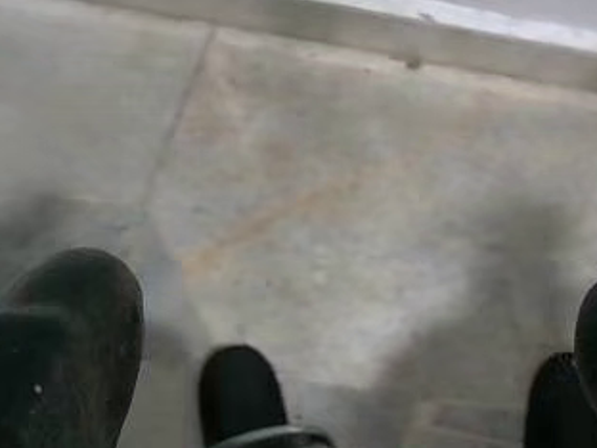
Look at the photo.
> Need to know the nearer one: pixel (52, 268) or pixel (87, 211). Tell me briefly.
Pixel (52, 268) and pixel (87, 211) differ in depth, and the closer of them is pixel (52, 268).
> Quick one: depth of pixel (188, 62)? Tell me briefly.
From the viewpoint of this photo, pixel (188, 62) is 666 mm away.
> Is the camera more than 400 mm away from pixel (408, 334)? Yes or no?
yes
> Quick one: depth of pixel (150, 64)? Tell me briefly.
From where the picture was taken, pixel (150, 64) is about 664 mm away.
